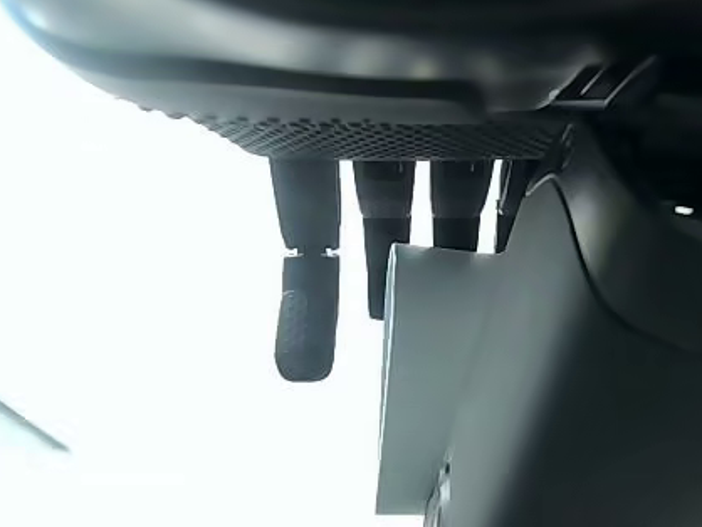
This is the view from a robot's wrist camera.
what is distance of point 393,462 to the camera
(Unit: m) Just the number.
0.116
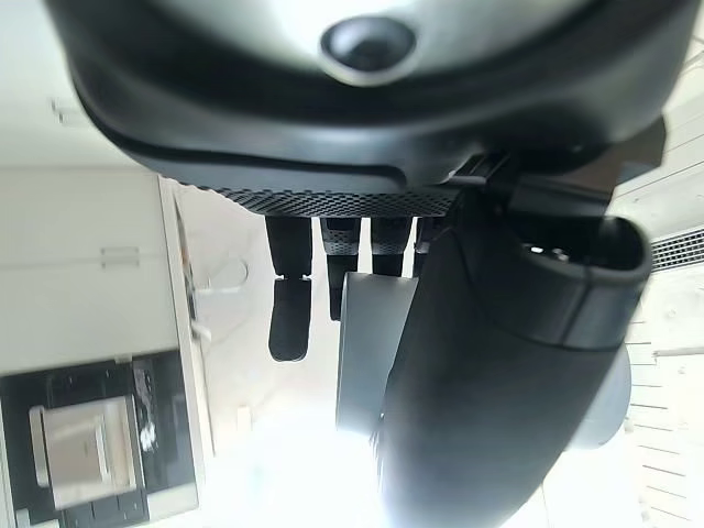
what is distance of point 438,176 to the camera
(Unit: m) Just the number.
0.063
